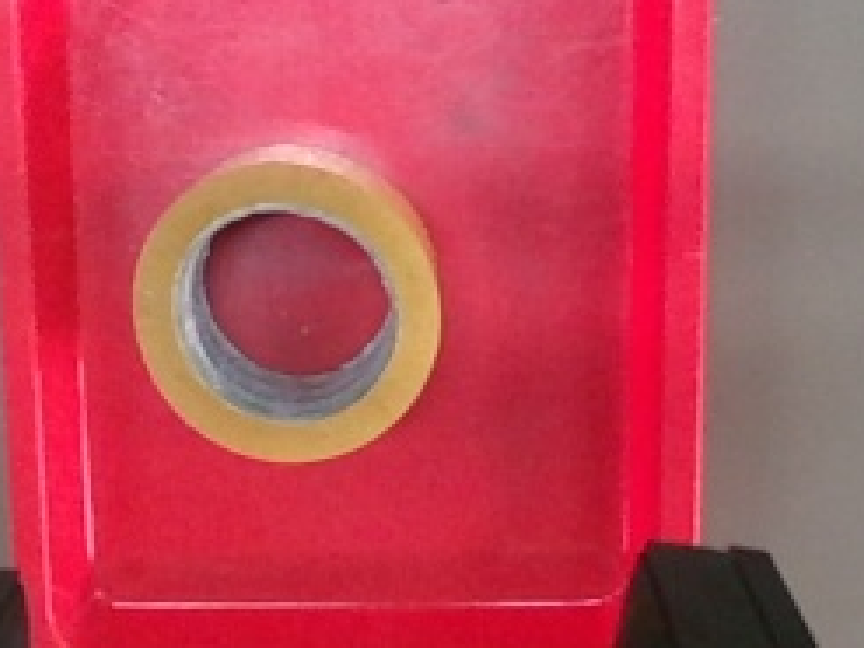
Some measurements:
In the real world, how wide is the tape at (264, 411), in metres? about 0.110 metres
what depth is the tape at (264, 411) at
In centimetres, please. about 50.1 centimetres
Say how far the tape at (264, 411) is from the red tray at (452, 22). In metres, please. about 0.163 metres
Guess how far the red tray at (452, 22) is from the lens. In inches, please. about 20.5 inches
